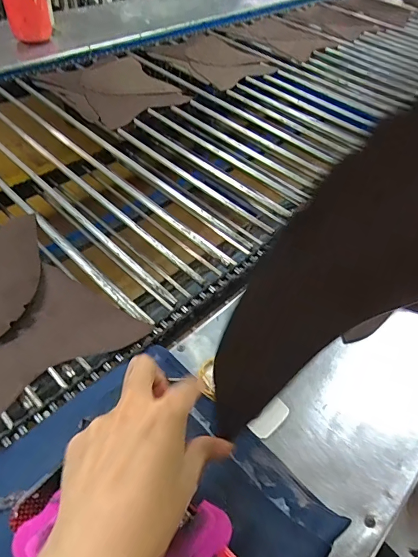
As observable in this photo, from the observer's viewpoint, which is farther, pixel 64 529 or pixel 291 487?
pixel 291 487

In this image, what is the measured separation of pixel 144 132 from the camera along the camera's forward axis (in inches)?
34.66

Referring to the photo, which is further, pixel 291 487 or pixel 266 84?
pixel 266 84

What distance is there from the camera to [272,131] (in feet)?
3.159

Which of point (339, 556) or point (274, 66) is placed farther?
point (274, 66)

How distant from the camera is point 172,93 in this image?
0.993 m

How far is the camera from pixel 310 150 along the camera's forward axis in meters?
0.930

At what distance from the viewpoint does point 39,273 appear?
0.568m

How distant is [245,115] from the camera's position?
979 millimetres

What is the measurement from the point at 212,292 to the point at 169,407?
1.198 ft

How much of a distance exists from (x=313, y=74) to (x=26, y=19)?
80.2 centimetres

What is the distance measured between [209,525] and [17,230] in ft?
1.767

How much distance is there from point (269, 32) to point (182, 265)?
1.132m

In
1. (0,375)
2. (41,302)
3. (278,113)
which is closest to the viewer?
(0,375)

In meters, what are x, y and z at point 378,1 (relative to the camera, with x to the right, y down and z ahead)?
(0.730, -1.193, 1.712)

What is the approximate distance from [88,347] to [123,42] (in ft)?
3.439

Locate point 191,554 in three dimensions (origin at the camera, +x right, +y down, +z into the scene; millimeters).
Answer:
(-11, 181, 260)

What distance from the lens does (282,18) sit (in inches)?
58.29

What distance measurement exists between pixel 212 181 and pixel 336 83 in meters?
0.631

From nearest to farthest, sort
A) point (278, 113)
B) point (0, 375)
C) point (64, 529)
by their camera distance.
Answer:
point (64, 529), point (0, 375), point (278, 113)

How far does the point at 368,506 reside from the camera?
40.4 centimetres

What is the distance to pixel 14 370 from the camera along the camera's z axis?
48.7 cm

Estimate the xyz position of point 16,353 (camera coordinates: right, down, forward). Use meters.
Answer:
(-0.242, 0.095, 0.498)
